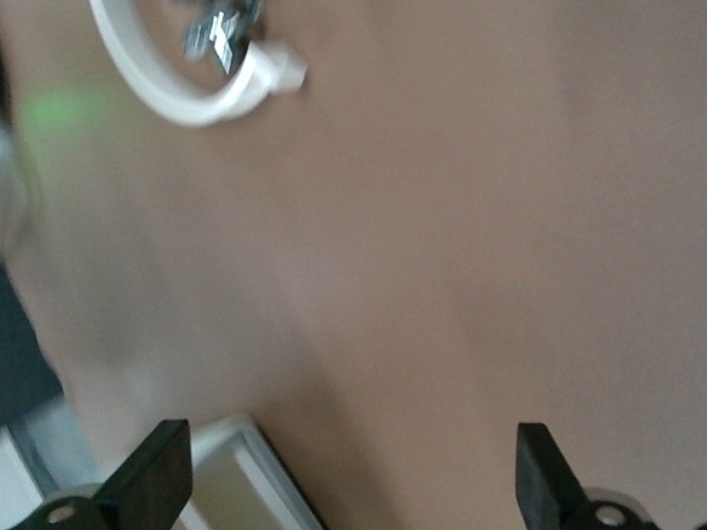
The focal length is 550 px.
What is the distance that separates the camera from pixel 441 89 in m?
0.268

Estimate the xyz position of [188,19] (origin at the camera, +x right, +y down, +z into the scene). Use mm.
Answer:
(-105, -158, 354)

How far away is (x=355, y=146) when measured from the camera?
0.315 m

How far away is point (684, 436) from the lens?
26.6cm

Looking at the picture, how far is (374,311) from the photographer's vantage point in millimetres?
362

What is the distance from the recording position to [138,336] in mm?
586

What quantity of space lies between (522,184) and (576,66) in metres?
0.060

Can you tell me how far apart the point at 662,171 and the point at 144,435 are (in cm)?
64.8

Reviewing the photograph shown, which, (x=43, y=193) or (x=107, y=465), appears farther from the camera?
(x=107, y=465)

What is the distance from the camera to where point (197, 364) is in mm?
536

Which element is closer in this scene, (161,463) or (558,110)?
(161,463)

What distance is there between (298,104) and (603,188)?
0.180 m

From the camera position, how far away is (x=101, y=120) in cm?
46.1

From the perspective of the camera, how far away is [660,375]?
26.1cm

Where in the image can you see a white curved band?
[141,67]

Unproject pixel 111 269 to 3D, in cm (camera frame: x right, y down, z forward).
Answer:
(-23.8, 0.4, 56.1)

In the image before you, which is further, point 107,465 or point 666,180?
point 107,465

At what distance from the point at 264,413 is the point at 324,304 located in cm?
16.3
